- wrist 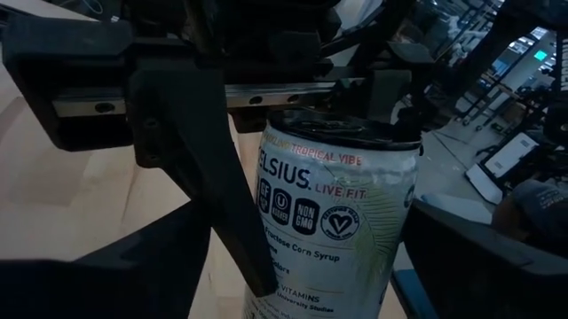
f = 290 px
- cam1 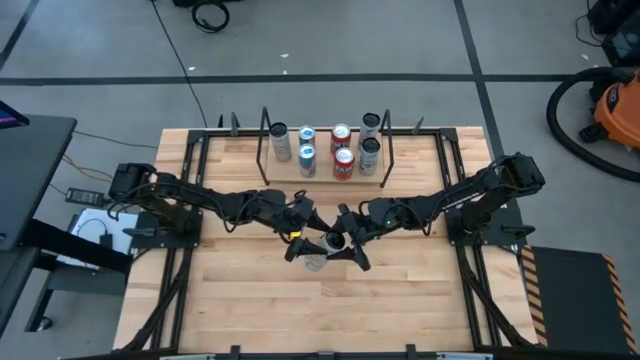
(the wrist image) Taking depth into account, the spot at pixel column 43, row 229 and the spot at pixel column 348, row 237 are 10.9 inches apart.
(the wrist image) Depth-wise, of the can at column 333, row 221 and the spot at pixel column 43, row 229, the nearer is the can at column 333, row 221.
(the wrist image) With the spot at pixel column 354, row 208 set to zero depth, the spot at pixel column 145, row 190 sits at 9.2 inches.
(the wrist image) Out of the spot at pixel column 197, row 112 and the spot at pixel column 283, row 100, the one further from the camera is the spot at pixel column 283, row 100.
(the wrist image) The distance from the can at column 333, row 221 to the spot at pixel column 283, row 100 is 3.0 inches.
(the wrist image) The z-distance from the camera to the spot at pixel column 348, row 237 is 3.4 inches.
